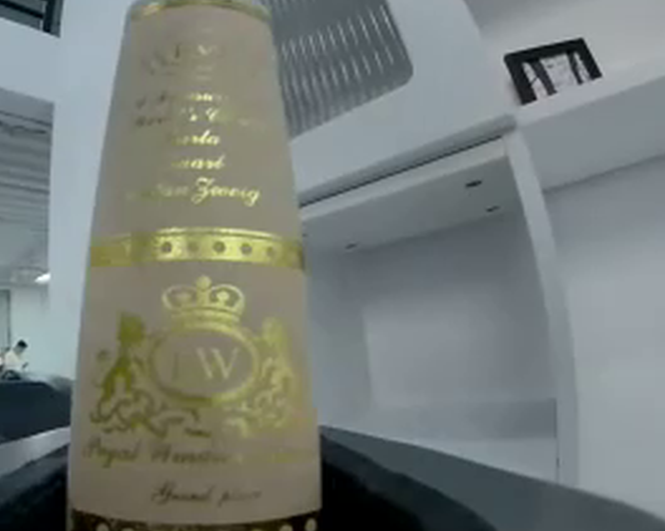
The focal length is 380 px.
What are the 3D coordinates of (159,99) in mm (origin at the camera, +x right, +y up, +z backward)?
(-39, 40, -79)

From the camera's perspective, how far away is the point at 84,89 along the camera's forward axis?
4.111 ft

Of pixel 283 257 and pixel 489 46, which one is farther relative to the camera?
pixel 489 46

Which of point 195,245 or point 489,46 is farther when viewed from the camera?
point 489,46

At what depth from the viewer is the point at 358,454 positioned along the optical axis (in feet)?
0.259

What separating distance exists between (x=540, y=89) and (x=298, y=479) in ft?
1.750

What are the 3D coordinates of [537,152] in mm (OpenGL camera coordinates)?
(183, 94, -328)

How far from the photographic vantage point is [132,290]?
6.3 centimetres

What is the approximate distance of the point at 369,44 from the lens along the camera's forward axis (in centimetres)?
33.0

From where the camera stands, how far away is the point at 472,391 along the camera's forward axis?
508 mm

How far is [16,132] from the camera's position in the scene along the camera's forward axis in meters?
1.713

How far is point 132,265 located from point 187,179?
0.021 meters

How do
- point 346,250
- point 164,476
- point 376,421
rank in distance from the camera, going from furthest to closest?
point 346,250 → point 376,421 → point 164,476

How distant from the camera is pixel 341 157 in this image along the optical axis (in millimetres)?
336

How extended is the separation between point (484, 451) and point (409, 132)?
0.887ft

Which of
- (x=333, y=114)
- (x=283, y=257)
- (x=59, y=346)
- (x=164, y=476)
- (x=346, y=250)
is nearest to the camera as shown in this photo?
(x=164, y=476)

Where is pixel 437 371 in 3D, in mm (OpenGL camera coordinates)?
(145, -143, -532)

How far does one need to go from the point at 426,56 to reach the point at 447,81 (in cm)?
3.0

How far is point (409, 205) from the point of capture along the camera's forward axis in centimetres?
38.2

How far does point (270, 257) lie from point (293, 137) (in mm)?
316

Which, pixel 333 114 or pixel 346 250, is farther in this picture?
pixel 346 250

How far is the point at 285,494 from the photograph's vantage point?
6.6 centimetres

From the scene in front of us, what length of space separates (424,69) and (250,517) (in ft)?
1.068
